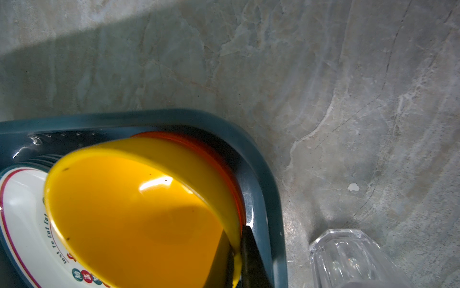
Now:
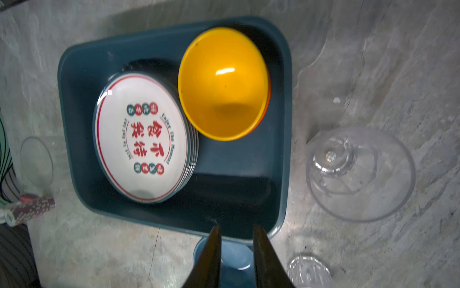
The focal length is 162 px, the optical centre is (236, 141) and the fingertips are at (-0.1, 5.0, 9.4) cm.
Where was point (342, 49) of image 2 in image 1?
[362, 112]
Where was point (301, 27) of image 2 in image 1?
[291, 76]
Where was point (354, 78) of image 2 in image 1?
[381, 157]
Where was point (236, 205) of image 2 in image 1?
out of view
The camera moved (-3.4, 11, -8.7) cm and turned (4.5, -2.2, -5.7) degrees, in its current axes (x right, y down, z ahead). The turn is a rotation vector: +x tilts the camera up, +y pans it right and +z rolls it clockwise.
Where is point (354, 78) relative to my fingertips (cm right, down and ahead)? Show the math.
Same point in image 1: (381, 157)
Lens distortion: small
Corrected for the turn = (381, 157) rotated by (-4.5, 2.2, 5.7) degrees = (392, 186)
Parallax in y = 186 - 78 = 108 px
Pixels from centre = 186 - 141 = 45 px
Depth = (focal length * move down - pixels from centre * move ahead) / parallax = (162 * 11 - 45 * (-8.7)) / 108 = (1782 - (-391.5)) / 108 = 2173.5 / 108 = 20.1 cm
Right of the camera ≈ 14.6 cm
Down from the camera ≈ -7.3 cm
Offset = (right, down, depth) - fingertips = (14.6, -7.3, 20.1) - (-0.1, 5.0, 9.4) = (14.7, -12.3, 10.7) cm
If I closed now, would that point be between the fingertips? no
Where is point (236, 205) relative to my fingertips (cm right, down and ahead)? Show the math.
Same point in image 1: out of view, so can't triangulate
Estimated depth ≈ 26.5 cm
Right of the camera ≈ 0.0 cm
Down from the camera ≈ 9.7 cm
Offset = (right, down, depth) - fingertips = (0.0, 9.7, 26.5) - (-0.1, 5.0, 9.4) = (0.1, 4.7, 17.1) cm
If I closed now, would that point be between the fingertips? no
